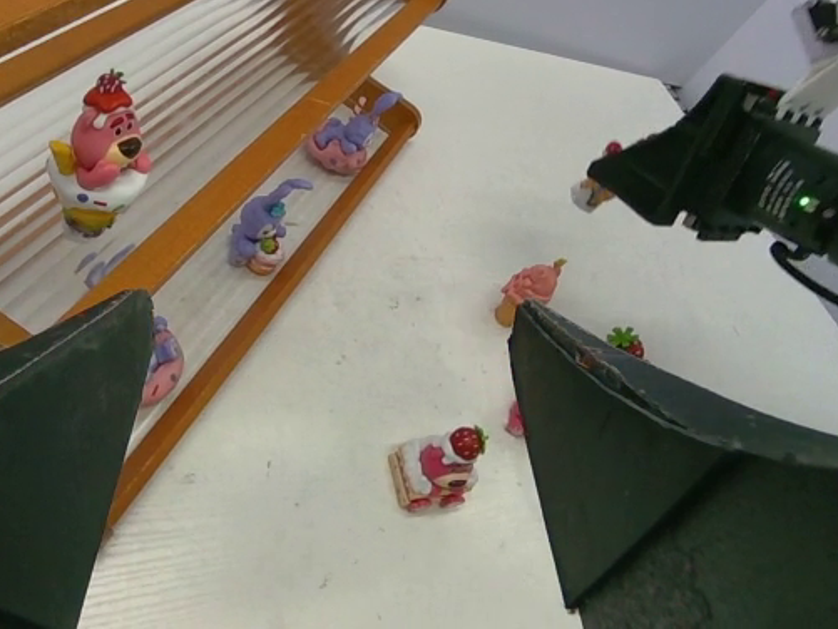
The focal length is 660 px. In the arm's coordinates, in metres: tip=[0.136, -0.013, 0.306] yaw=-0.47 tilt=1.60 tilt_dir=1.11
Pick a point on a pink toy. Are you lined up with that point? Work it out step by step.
Pink toy: at (531, 285)
Spot straight below the gripper: (135, 596)
Error right in the image ≈ 0.265 m
Error up in the image ≈ 0.250 m
Image right, in the arm's axes = (cos(yaw), sin(yaw)) = (cos(-0.47), sin(-0.47)) = (0.892, -0.453)
Image up, in the arm's axes = (-sin(yaw), cos(yaw)) = (0.453, 0.892)
Move = error right × image right + error up × image up = 0.265 × (0.892, -0.453) + 0.250 × (0.453, 0.892) = (0.350, 0.103) m
Goal = tip + move = (0.136, -0.013) + (0.350, 0.103) = (0.486, 0.090) m
Length of the move = √(0.350² + 0.103²) = 0.365 m
Lined up (within 0.02 m)? 0.365 ≥ 0.02, so no
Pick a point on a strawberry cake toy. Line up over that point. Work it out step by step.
Strawberry cake toy: at (99, 168)
Spot straight below the gripper: (135, 596)
Error right in the image ≈ -0.068 m
Error up in the image ≈ 0.106 m
Image right, in the arm's axes = (cos(yaw), sin(yaw)) = (cos(-0.47), sin(-0.47)) = (0.892, -0.453)
Image up, in the arm's axes = (-sin(yaw), cos(yaw)) = (0.453, 0.892)
Move = error right × image right + error up × image up = -0.068 × (0.892, -0.453) + 0.106 × (0.453, 0.892) = (-0.013, 0.125) m
Goal = tip + move = (0.136, -0.013) + (-0.013, 0.125) = (0.123, 0.112) m
Length of the move = √((-0.013)² + 0.125²) = 0.126 m
Lined up before the move (within 0.02 m)? 0.126 ≥ 0.02, so no
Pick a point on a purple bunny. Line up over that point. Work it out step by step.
Purple bunny: at (260, 223)
Spot straight below the gripper: (135, 596)
Error right in the image ≈ 0.030 m
Error up in the image ≈ 0.242 m
Image right, in the arm's axes = (cos(yaw), sin(yaw)) = (cos(-0.47), sin(-0.47)) = (0.892, -0.453)
Image up, in the arm's axes = (-sin(yaw), cos(yaw)) = (0.453, 0.892)
Move = error right × image right + error up × image up = 0.030 × (0.892, -0.453) + 0.242 × (0.453, 0.892) = (0.136, 0.202) m
Goal = tip + move = (0.136, -0.013) + (0.136, 0.202) = (0.272, 0.189) m
Length of the move = √(0.136² + 0.202²) = 0.244 m
Lined up before the move (within 0.02 m)? 0.244 ≥ 0.02, so no
